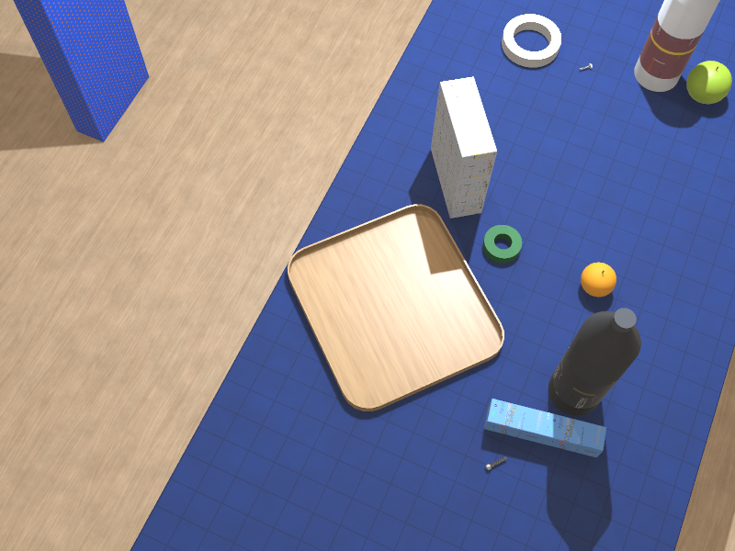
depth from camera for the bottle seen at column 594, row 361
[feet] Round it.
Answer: approximately 4 feet
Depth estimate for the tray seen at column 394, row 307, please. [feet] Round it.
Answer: approximately 5 feet
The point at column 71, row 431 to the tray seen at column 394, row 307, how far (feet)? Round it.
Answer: approximately 4 feet
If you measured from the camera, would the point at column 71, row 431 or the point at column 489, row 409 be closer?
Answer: the point at column 489, row 409
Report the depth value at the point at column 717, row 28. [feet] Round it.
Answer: approximately 6 feet
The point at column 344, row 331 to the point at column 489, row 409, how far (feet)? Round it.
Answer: approximately 1 foot
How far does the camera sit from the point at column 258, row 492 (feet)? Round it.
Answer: approximately 5 feet
